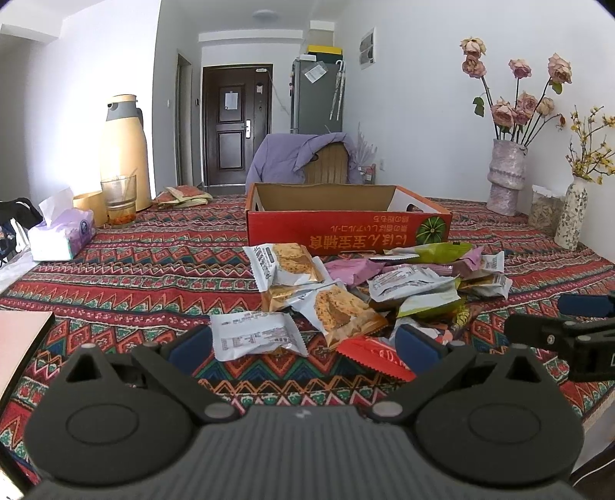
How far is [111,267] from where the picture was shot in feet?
1.21

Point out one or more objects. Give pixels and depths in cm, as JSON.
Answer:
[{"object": "red box", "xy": [345, 226], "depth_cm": 41.2}]

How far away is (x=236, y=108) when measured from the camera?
4299mm

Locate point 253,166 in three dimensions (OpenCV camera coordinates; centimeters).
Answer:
(-24.9, -44.1, 135.3)

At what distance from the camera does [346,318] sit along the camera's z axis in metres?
0.23

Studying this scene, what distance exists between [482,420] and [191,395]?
69mm

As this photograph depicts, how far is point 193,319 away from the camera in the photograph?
27.8 centimetres

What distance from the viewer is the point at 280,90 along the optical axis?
4.24 m

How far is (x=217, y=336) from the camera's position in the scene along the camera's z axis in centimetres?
23.8

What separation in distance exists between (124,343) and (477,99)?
98.2 centimetres

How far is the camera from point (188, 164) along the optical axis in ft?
12.39

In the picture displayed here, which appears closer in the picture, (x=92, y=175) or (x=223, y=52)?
(x=92, y=175)

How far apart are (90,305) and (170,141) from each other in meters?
3.32

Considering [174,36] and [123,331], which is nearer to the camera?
[123,331]

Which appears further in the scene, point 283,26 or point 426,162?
point 283,26

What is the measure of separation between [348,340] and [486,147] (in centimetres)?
116.8

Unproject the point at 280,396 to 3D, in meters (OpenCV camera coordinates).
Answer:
(-0.018, 0.105, 0.197)

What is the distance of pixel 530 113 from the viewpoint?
1.770 feet
